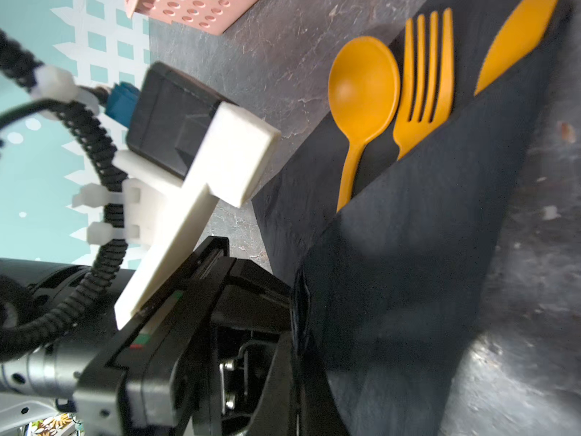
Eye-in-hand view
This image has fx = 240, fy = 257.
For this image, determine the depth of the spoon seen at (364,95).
The spoon seen at (364,95) has a depth from the camera of 12.0 cm.
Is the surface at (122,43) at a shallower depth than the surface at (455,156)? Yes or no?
No.
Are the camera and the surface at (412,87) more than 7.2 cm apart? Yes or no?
Yes.
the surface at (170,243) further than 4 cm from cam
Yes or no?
Yes.
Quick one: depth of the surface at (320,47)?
The z-distance from the camera to the surface at (320,47) is 15.3 cm.
